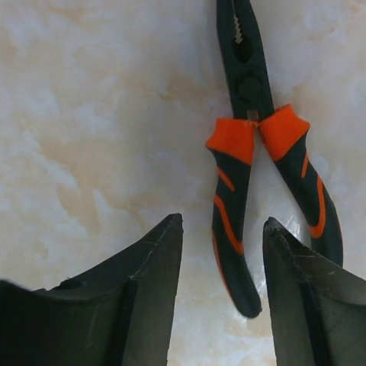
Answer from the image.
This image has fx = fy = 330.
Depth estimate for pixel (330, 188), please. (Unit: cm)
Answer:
15.4 cm or so.
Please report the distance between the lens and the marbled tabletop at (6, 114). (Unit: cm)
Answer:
Roughly 15.5 cm.
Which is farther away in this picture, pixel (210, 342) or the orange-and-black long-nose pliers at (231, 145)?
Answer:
I think pixel (210, 342).
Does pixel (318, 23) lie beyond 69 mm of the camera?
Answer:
Yes
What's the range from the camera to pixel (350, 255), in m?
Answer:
Estimated at 0.161 m.
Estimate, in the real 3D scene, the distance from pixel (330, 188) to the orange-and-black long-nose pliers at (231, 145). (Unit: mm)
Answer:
Somewhere around 58 mm.
